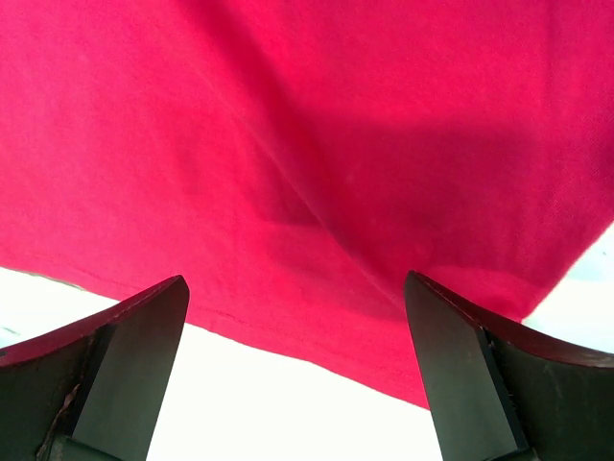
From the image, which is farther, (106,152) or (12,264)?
(12,264)

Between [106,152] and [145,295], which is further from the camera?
[106,152]

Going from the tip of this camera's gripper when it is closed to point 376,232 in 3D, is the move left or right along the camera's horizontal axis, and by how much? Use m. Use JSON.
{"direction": "right", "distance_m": 0.033}

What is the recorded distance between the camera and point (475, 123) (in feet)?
0.393

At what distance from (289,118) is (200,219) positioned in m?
0.072

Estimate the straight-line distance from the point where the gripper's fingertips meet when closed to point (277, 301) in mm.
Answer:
58

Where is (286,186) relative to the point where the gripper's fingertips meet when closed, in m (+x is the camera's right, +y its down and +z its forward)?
(-0.004, -0.038, 0.006)

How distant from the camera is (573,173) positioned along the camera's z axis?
120mm

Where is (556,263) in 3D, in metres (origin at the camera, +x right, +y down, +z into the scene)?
(0.094, 0.011, 0.142)

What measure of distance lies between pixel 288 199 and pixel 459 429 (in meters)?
0.101

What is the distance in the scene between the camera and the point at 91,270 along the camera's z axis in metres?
0.234

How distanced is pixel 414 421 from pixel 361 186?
0.560 ft

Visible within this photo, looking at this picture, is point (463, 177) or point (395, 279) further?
point (395, 279)

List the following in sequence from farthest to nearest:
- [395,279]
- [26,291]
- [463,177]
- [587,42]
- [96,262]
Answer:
1. [26,291]
2. [96,262]
3. [395,279]
4. [463,177]
5. [587,42]

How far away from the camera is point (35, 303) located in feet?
0.937

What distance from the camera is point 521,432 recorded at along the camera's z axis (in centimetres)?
7.0

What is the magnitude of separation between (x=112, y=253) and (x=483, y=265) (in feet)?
0.637

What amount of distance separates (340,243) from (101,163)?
11.8 centimetres

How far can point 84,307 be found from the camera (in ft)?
0.880

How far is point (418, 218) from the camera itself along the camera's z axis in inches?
5.77

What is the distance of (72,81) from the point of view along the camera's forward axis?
15.4 cm

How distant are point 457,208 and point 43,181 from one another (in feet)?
0.668

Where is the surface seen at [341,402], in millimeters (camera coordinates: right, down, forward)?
(21, 111, 247)

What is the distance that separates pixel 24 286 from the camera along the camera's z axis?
275mm

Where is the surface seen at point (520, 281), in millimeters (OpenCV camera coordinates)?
(85, 19, 151)

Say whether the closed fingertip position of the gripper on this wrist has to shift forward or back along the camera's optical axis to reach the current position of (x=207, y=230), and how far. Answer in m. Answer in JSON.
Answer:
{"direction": "forward", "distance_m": 0.035}

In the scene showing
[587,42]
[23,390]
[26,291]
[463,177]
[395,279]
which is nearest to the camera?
[23,390]
